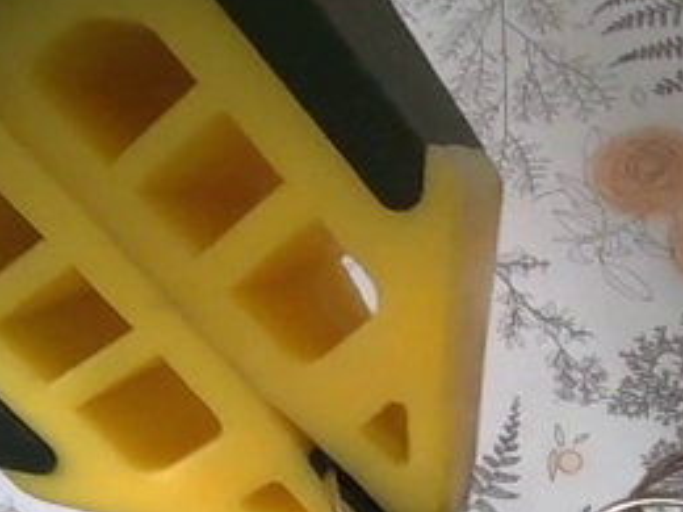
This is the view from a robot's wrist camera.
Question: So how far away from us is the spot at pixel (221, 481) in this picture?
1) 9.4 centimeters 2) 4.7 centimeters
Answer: 1) 9.4 centimeters

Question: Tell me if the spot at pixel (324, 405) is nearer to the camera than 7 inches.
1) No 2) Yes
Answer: 2) Yes

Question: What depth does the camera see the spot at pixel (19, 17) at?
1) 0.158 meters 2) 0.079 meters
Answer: 2) 0.079 meters

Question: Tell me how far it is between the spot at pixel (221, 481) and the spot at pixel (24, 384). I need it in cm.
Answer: 2.0 centimeters

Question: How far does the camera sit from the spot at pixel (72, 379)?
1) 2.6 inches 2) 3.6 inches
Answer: 2) 3.6 inches

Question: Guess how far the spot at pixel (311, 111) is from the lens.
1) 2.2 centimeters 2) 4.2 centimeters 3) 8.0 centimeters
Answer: 3) 8.0 centimeters

